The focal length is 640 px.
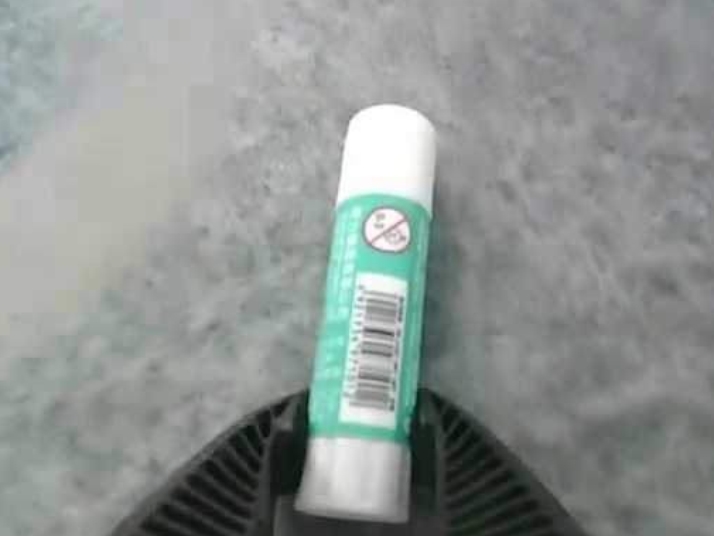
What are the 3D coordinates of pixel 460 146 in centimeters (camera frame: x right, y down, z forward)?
(3.1, -3.6, 18.9)

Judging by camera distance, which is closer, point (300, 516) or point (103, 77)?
point (300, 516)

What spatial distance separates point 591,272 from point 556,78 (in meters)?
0.067

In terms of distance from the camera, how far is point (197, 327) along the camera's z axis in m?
0.162

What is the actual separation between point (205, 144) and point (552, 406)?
121mm

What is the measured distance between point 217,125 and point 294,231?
0.145 feet

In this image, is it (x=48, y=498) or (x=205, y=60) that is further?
(x=205, y=60)

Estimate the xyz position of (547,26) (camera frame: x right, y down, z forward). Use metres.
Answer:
(0.062, -0.079, 0.209)

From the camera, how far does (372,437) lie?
117mm

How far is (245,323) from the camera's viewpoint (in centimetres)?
16.2

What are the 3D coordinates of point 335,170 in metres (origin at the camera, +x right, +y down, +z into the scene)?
(-0.006, -0.028, 0.184)

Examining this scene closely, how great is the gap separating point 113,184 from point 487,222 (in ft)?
0.343

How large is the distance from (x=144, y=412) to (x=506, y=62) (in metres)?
0.148

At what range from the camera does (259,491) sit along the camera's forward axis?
100 millimetres

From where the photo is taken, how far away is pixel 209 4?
21.6 cm

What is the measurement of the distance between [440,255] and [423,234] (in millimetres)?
28

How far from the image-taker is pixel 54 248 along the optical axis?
173 millimetres

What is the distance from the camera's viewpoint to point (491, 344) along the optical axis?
0.164m

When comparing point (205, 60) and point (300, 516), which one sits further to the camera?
point (205, 60)

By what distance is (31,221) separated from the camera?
0.177 meters

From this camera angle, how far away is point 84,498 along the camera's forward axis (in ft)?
0.481
